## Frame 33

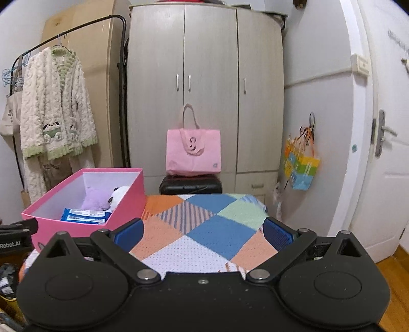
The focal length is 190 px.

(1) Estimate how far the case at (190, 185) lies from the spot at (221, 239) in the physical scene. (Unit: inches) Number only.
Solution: 27.1
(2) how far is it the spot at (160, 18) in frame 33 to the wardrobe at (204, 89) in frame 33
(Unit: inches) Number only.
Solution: 23.7
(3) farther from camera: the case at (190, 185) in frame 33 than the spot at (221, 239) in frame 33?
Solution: Yes
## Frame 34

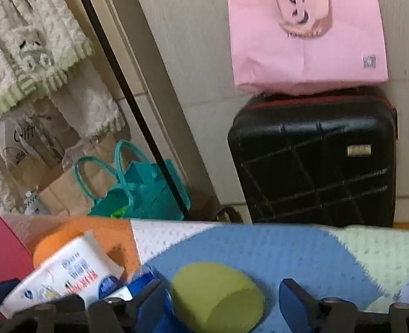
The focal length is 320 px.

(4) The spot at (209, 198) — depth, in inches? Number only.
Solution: 47.9
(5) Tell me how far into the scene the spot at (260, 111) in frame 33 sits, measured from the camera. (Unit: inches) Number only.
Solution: 47.9
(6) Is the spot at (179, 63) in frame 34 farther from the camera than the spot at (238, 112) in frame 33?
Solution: No
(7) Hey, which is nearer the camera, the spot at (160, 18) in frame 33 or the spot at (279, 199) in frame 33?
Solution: spot at (160, 18) in frame 33
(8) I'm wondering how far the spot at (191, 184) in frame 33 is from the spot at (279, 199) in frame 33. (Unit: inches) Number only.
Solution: 27.0
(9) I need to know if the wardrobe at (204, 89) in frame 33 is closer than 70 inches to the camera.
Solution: Yes
